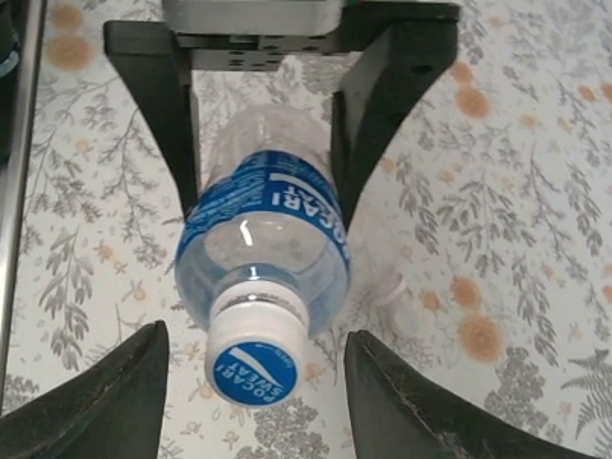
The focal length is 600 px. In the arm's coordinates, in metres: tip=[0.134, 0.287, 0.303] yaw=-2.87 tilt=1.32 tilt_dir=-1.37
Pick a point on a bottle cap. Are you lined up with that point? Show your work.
Bottle cap: at (252, 353)
Where the gripper would land, going straight down: (238, 362)
Offset right in the picture ≈ 0.004 m
Offset up in the picture ≈ 0.003 m
Picture right, in the arm's axes = (cos(yaw), sin(yaw)) = (cos(-2.87), sin(-2.87)) = (-0.963, -0.268)
Picture up, in the arm's axes = (-sin(yaw), cos(yaw)) = (0.268, -0.963)
Move = offset right × picture right + offset up × picture up = 0.004 × (-0.963, -0.268) + 0.003 × (0.268, -0.963) = (-0.003, -0.004) m
New position = tip + move = (0.134, 0.287) + (-0.003, -0.004) = (0.131, 0.283) m
Distance to move = √((-0.003)² + (-0.004)²) = 0.005 m
Lined up (within 0.02 m)? 0.005 < 0.02, so yes
